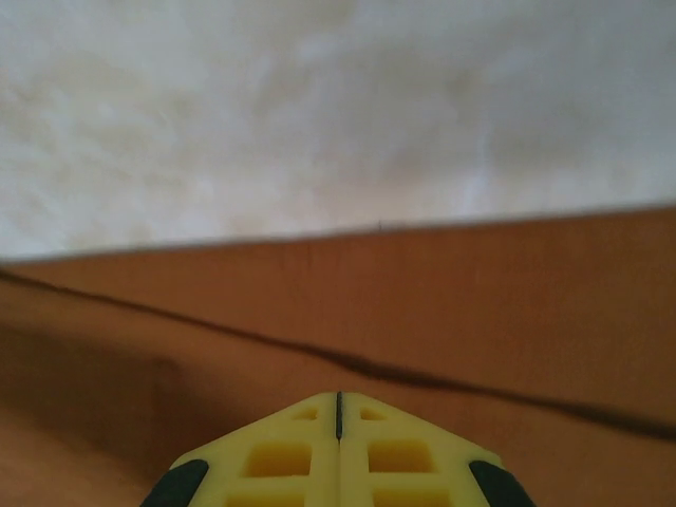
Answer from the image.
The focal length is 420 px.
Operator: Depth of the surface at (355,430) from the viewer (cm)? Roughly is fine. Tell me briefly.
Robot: In this image, the depth of the surface at (355,430) is roughly 7 cm.
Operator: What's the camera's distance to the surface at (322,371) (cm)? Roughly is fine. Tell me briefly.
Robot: The camera is separated from the surface at (322,371) by 18 cm.
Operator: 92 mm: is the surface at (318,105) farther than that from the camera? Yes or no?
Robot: Yes.
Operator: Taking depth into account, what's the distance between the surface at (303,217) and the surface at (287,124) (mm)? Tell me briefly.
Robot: Measured in 3D, the distance from the surface at (303,217) to the surface at (287,124) is 36 mm.
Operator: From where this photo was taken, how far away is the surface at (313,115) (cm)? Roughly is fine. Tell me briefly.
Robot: The camera is separated from the surface at (313,115) by 16 cm.
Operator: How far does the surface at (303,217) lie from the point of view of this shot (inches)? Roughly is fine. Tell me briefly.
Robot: In this image, the depth of the surface at (303,217) is roughly 7 in.
